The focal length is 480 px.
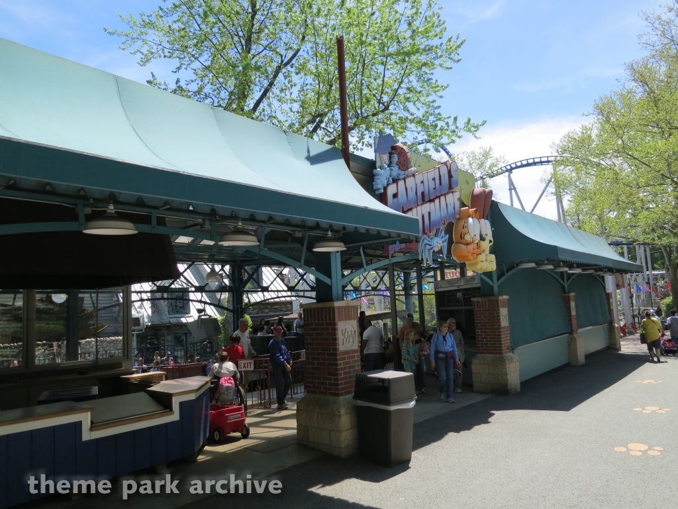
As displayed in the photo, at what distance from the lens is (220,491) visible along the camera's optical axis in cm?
575

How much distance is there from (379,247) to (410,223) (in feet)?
13.5

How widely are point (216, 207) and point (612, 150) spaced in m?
23.7

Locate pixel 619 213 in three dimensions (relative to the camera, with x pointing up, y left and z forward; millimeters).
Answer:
(2090, -14390, 24656)

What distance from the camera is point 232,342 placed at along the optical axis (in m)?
9.67

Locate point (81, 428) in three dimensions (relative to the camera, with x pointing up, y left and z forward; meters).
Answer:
(-2.02, 2.99, 5.57)

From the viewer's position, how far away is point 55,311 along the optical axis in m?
8.55

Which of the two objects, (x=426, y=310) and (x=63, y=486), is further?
(x=426, y=310)

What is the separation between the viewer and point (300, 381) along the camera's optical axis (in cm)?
1354

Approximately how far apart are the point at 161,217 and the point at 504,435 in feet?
21.2

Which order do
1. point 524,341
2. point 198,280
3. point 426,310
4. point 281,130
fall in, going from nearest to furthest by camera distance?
point 281,130, point 524,341, point 426,310, point 198,280

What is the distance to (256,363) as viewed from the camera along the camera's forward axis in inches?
471

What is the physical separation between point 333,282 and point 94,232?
3614 mm

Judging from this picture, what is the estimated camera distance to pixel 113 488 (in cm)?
594

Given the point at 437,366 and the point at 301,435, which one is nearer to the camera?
the point at 301,435

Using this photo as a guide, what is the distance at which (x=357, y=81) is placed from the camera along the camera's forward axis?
20281 mm

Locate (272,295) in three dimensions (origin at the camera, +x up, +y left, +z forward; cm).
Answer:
(-261, 419, 3027)

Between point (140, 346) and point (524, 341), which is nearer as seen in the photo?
point (524, 341)

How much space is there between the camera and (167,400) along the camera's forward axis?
6547mm

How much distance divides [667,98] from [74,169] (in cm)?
2328

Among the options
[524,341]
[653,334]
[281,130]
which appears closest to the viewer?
[281,130]

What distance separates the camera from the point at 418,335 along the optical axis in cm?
1280

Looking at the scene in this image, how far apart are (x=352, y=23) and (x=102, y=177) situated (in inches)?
693
